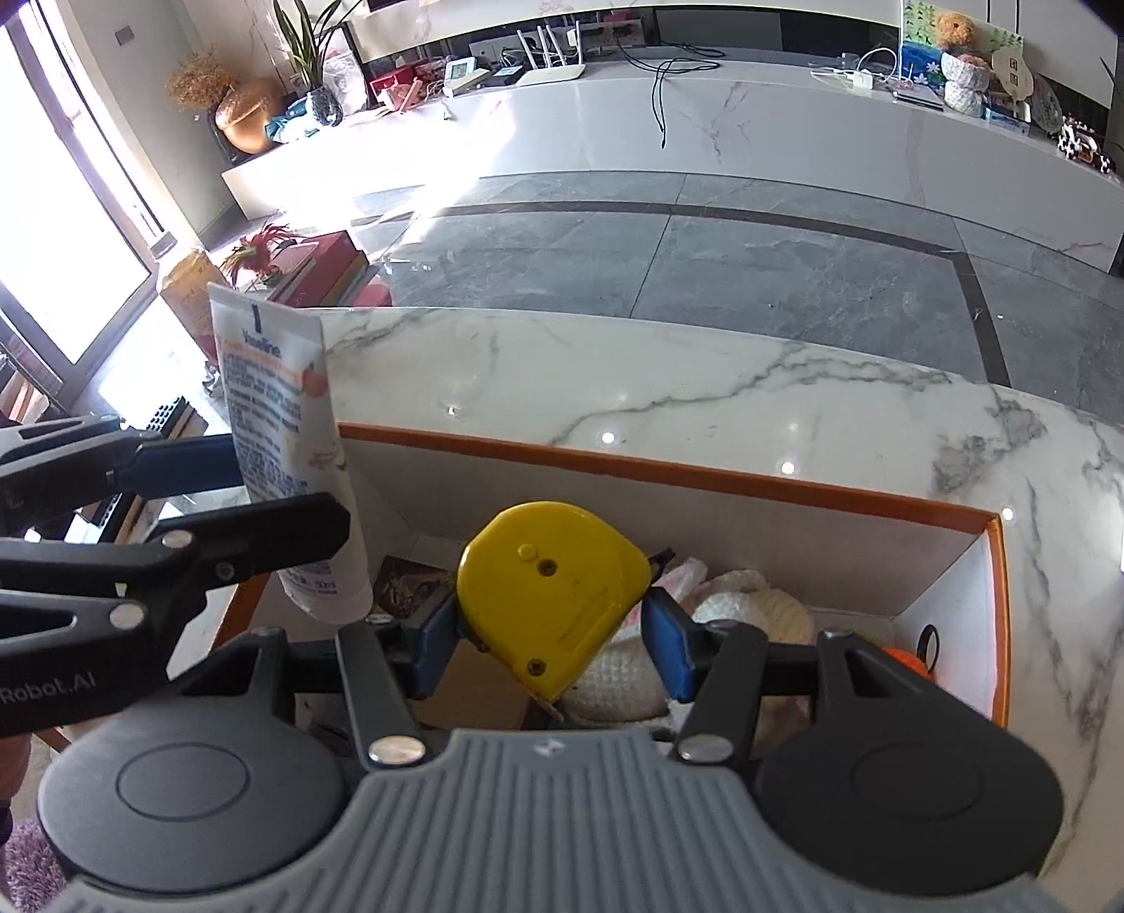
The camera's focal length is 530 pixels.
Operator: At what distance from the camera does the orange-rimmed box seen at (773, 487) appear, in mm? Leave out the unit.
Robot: 171
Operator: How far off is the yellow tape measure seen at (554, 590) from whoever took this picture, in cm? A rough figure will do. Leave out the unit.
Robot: 13
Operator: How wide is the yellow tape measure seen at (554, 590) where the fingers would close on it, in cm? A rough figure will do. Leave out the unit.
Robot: 4
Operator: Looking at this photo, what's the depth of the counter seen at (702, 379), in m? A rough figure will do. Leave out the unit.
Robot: 0.35
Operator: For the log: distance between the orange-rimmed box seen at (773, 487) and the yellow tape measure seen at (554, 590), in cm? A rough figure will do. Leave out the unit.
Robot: 9
